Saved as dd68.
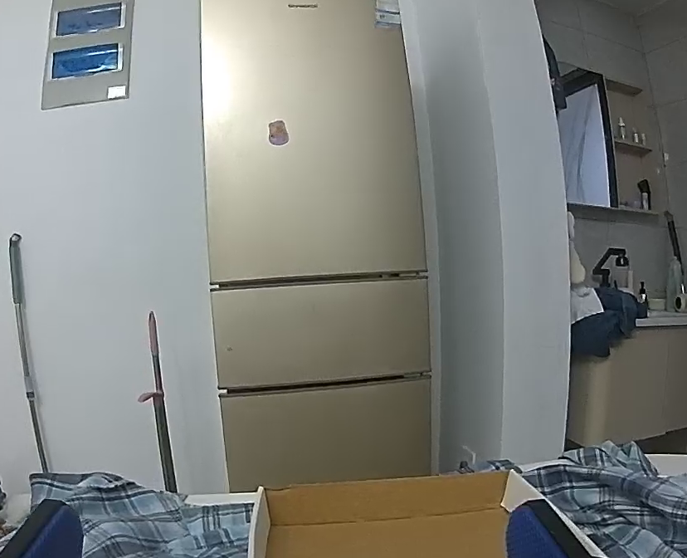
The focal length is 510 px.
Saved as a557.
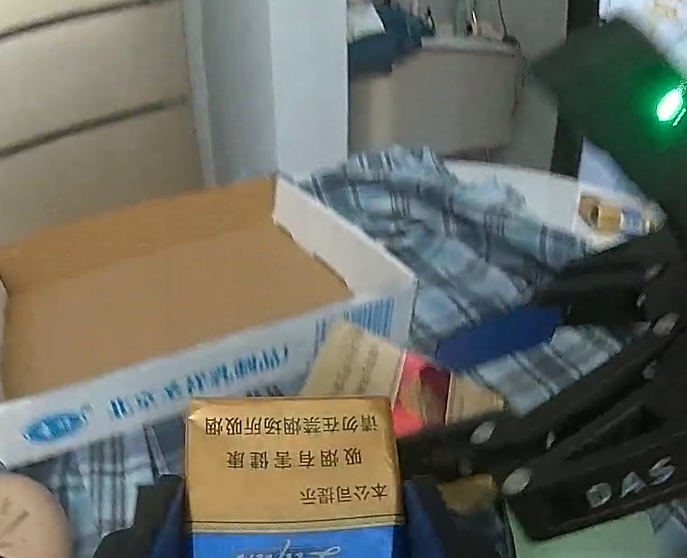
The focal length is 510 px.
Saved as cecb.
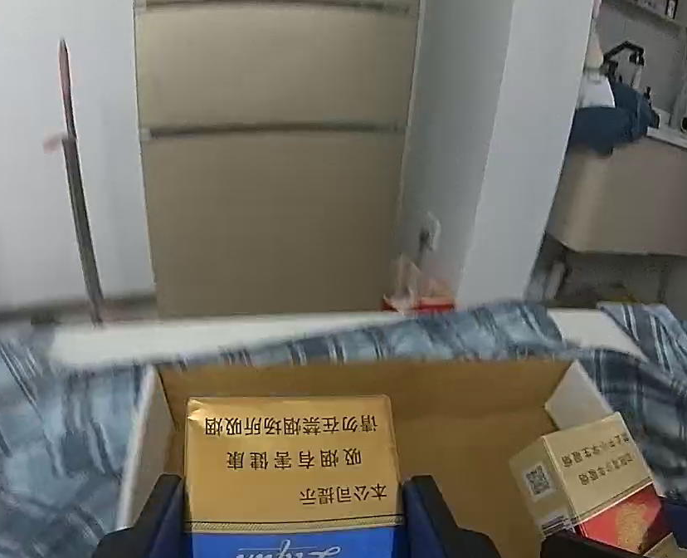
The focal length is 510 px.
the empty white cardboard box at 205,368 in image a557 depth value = 0.23 m.
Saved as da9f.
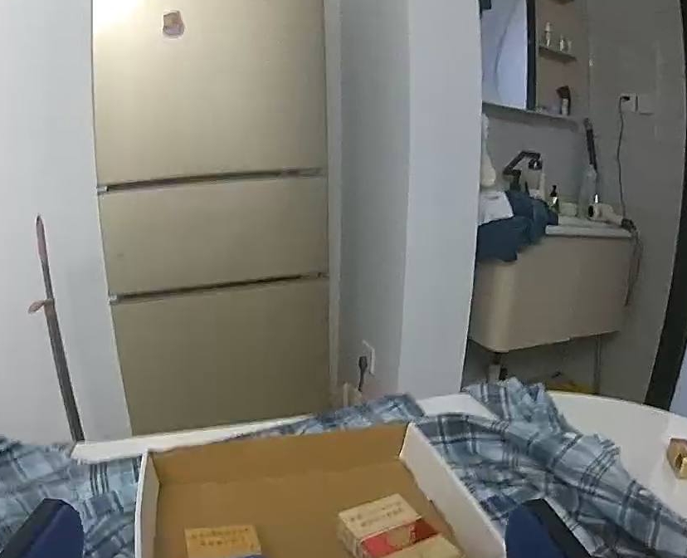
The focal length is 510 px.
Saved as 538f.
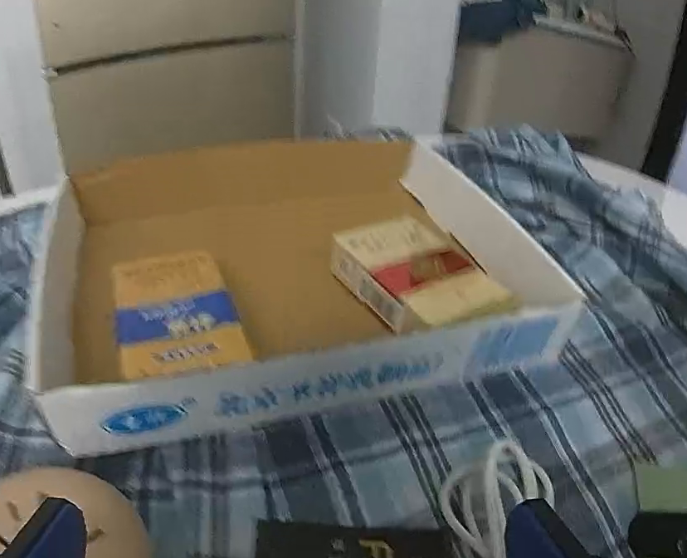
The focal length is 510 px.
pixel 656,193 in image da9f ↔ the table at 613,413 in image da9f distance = 1.69 m.
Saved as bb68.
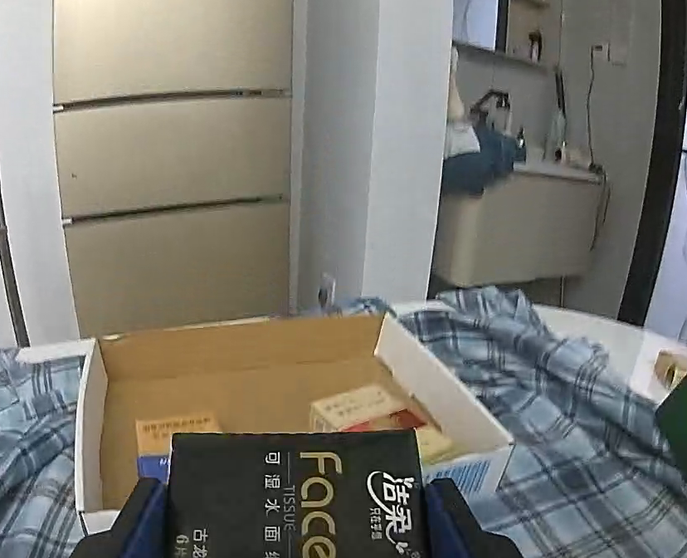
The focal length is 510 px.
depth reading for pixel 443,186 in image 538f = 0.33 m.
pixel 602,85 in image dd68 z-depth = 1.95 m.
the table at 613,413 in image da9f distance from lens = 0.57 m.
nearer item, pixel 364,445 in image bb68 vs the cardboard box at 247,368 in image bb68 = Pixel 364,445 in image bb68.
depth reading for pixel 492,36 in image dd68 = 1.41 m.
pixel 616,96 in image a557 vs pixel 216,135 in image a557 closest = Pixel 616,96 in image a557.
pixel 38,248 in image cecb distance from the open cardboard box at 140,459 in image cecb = 1.51 m.
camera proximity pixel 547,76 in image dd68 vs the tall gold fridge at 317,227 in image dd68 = The tall gold fridge at 317,227 in image dd68.
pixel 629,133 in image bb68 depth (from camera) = 1.83 m.
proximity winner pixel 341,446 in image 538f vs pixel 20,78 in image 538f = Pixel 341,446 in image 538f.
